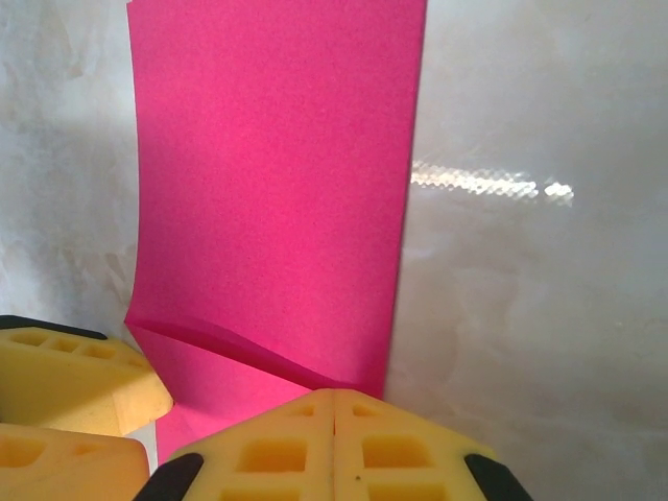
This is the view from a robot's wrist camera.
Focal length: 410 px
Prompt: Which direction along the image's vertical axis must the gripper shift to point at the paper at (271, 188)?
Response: up

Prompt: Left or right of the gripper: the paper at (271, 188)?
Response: left

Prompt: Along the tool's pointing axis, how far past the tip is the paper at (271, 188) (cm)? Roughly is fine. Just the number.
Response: 3

